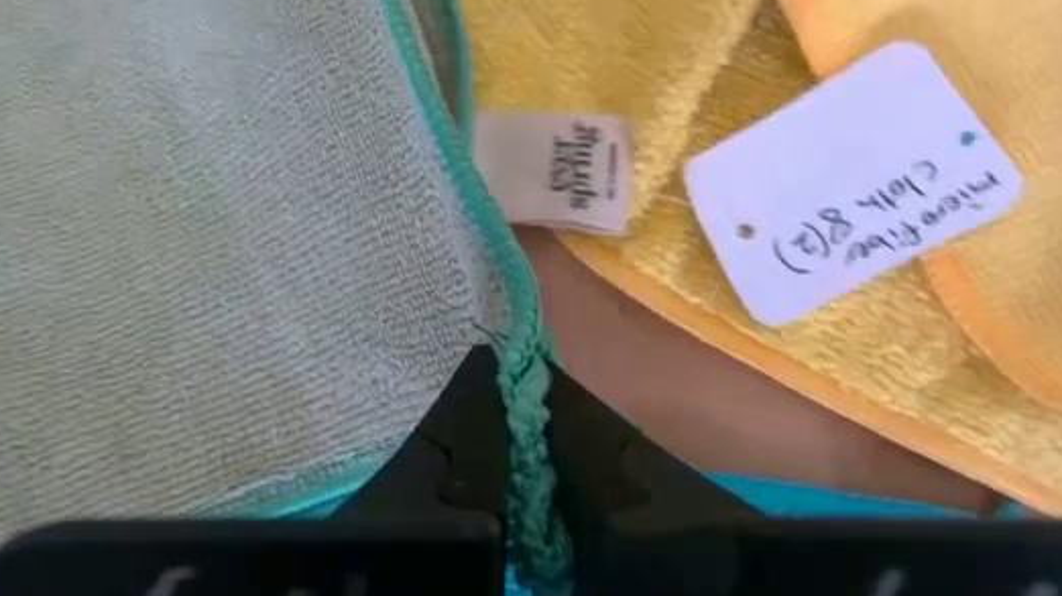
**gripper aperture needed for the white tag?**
34 mm

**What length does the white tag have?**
48 mm

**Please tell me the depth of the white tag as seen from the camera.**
115 mm

